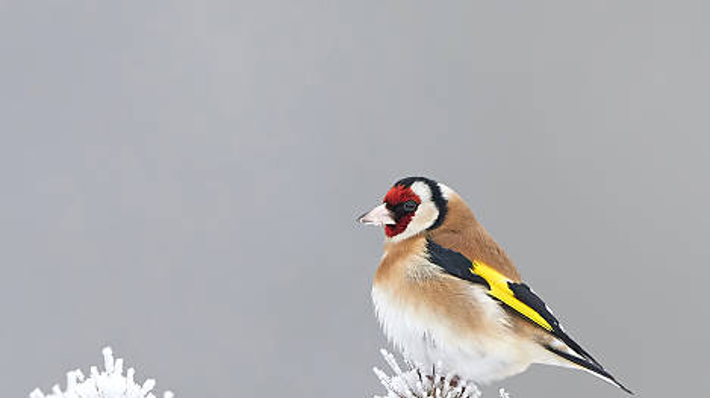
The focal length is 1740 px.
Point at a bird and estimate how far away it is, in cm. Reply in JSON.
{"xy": [460, 291], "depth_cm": 68.9}
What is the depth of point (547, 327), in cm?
68.2
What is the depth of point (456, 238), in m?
0.702
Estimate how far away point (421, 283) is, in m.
0.693
